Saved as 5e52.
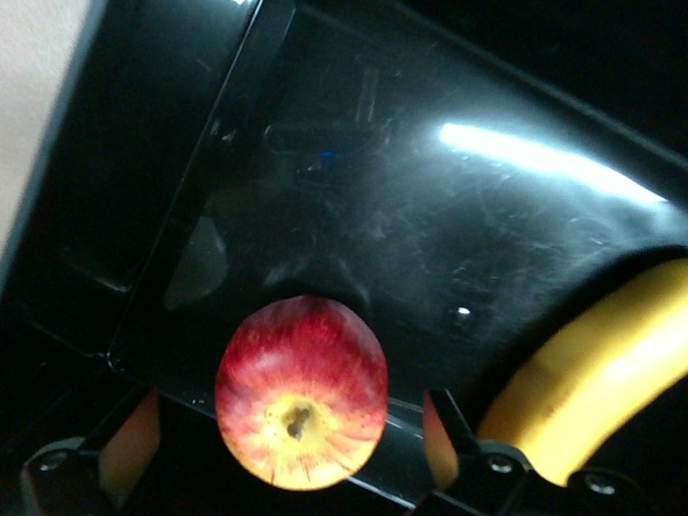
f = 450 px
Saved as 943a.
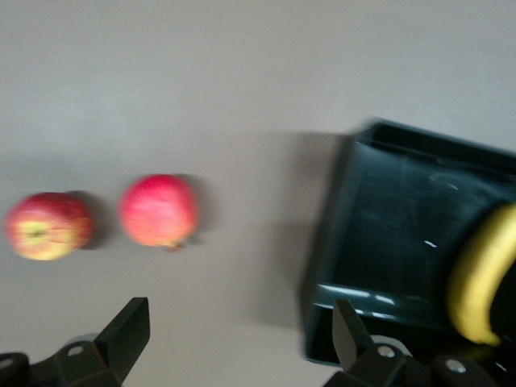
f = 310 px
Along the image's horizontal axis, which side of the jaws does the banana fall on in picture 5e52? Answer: right
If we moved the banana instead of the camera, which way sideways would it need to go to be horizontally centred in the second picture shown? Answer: left
